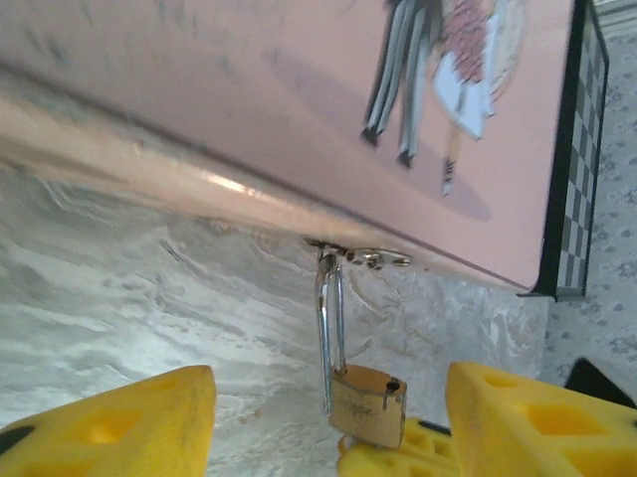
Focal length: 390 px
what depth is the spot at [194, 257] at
14.9 cm

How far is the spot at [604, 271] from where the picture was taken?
61.1 cm

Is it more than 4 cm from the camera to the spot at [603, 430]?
yes

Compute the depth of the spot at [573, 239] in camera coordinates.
47.5 cm

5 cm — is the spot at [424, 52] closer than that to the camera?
no

